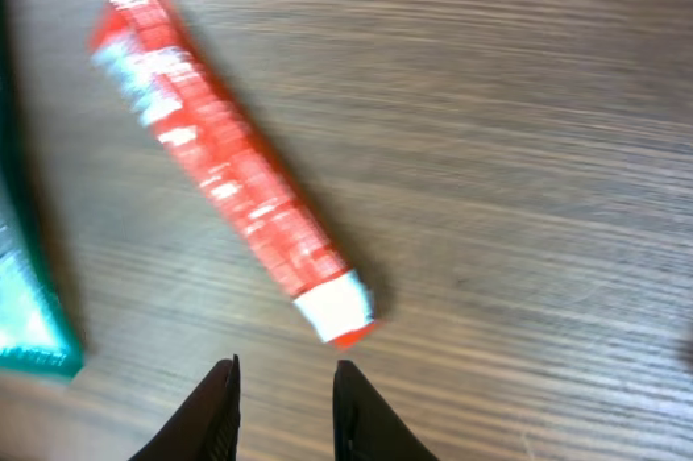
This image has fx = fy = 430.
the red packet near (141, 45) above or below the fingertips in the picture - above
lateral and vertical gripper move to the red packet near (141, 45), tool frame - left: 5.2 cm / up: 6.6 cm
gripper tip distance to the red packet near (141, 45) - 12.4 cm
